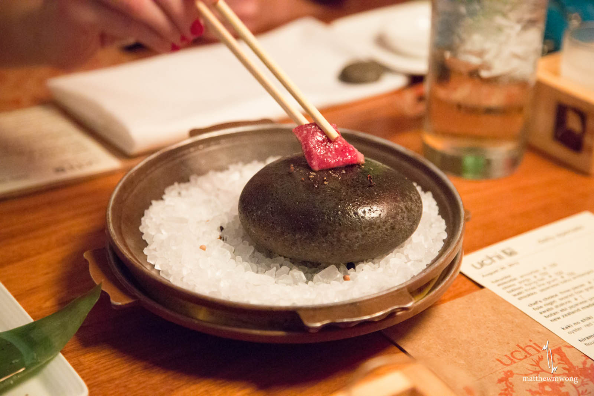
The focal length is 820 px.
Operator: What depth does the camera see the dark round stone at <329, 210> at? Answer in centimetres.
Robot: 43.3 centimeters
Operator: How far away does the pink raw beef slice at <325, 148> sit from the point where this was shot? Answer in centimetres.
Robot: 46.1 centimeters
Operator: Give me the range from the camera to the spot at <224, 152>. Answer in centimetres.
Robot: 55.9 centimeters
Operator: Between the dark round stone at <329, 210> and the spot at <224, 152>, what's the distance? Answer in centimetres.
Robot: 14.7 centimeters
